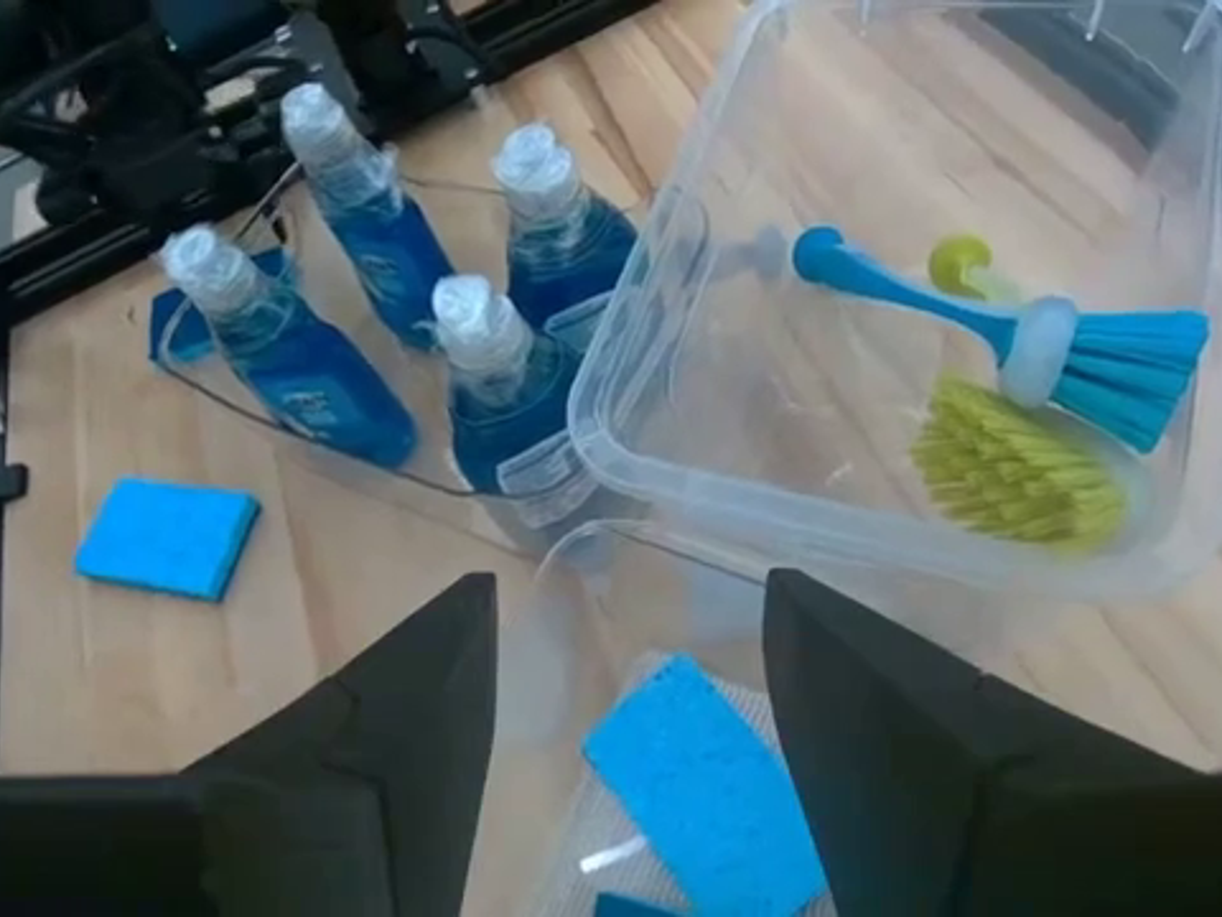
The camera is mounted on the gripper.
Please compute the straight-line distance between the blue brush at 1106,365 and the blue sponge at 166,536. I need it in metres. Round it. Just the number.
Answer: 0.46
I'm curious how wide the blue sponge at 166,536 is. I need it in metres. Round it. Just the number.
Answer: 0.07
Could you figure out which of the blue brush at 1106,365 and the blue sponge at 166,536 is farther away?
Answer: blue sponge
